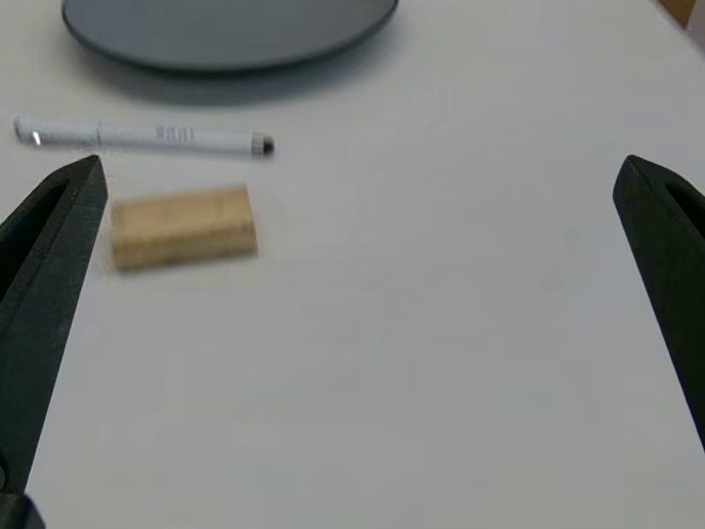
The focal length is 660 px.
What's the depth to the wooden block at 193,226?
26.1 cm

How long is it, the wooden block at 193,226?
5.5 cm

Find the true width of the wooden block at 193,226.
2.8 cm

